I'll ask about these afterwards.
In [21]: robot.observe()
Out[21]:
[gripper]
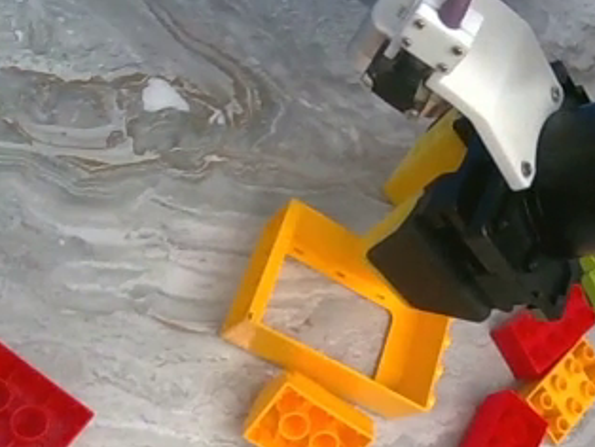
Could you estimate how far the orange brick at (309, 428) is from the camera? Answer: The orange brick at (309, 428) lies at roughly 12.4 inches from the camera.
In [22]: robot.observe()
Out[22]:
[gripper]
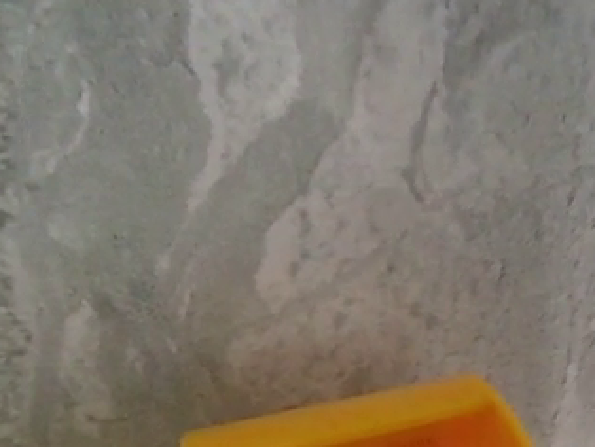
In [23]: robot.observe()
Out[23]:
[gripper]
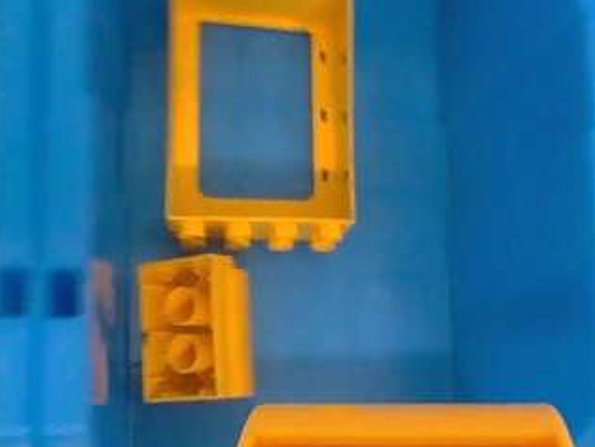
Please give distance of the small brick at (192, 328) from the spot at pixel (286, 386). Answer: In the real scene, the small brick at (192, 328) and the spot at pixel (286, 386) are separated by 1.9 inches, point to point.
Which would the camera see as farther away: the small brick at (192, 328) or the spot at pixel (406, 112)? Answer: Between the spot at pixel (406, 112) and the small brick at (192, 328), the one that lies farther from the camera is the spot at pixel (406, 112).
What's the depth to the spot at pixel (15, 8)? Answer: The scene depth at the spot at pixel (15, 8) is 7.2 inches.
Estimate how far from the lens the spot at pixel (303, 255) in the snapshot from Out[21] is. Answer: From where the picture was taken, the spot at pixel (303, 255) in the snapshot from Out[21] is about 14.4 inches away.
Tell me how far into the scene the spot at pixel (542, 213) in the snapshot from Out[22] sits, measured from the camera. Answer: Seen from the camera, the spot at pixel (542, 213) in the snapshot from Out[22] lies at a depth of 3.7 inches.
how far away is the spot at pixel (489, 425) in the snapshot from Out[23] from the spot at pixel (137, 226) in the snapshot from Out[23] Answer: The spot at pixel (489, 425) in the snapshot from Out[23] lies at a distance from the spot at pixel (137, 226) in the snapshot from Out[23] of about 8.8 inches.
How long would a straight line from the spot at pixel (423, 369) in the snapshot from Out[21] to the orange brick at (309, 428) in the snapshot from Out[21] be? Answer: A string stretched from the spot at pixel (423, 369) in the snapshot from Out[21] to the orange brick at (309, 428) in the snapshot from Out[21] would measure 2.7 inches.
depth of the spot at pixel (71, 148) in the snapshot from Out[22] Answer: The distance between the lens and the spot at pixel (71, 148) in the snapshot from Out[22] is 3.2 inches.
